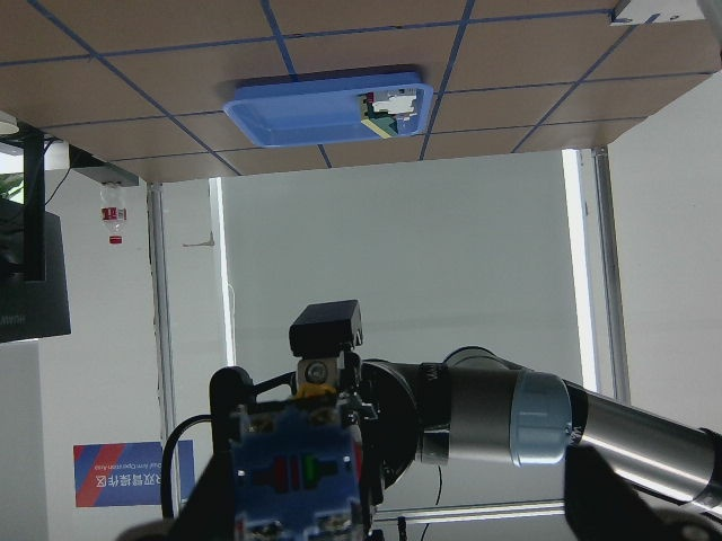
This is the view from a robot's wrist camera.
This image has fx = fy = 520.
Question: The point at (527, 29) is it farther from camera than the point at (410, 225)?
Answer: no

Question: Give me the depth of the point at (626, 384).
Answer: 1.28 m

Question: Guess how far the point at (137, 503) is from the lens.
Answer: 2.34 m

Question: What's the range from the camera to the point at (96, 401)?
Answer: 2.37 m

